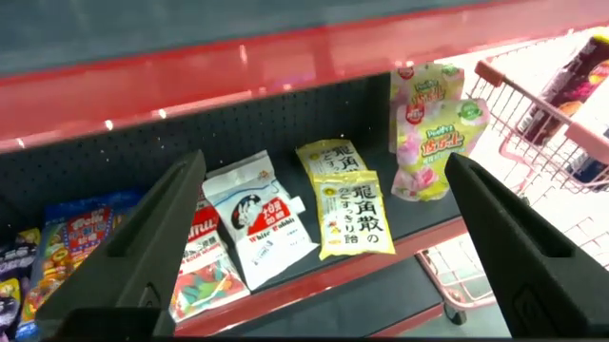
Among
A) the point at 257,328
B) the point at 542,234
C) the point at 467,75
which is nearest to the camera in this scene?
the point at 542,234

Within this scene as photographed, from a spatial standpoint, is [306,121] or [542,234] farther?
[306,121]

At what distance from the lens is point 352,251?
1.751ft

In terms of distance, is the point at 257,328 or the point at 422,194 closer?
the point at 422,194

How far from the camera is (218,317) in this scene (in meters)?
0.490

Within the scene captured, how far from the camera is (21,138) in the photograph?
0.182m

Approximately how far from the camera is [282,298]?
0.525m

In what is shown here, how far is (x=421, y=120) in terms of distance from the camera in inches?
21.36

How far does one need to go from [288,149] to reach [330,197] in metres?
0.173

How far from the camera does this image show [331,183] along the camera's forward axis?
633mm

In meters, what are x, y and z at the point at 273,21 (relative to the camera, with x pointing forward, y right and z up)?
(0.217, -0.022, 0.110)

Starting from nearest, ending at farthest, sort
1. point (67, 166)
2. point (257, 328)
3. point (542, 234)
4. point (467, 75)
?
point (542, 234) → point (67, 166) → point (467, 75) → point (257, 328)

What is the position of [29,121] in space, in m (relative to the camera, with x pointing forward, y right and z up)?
(0.182, -0.162, 0.034)

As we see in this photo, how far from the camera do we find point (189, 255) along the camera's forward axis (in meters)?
0.506

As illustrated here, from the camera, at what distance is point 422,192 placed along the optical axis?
613 millimetres

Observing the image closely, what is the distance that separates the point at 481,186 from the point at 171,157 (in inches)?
23.46

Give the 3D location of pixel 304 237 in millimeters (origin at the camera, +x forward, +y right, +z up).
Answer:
(550, 0, -104)

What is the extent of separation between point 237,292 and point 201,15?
404mm

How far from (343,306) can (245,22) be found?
2.652 feet

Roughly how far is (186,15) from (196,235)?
0.367m

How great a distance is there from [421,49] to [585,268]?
215 millimetres

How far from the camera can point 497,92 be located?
64.4cm
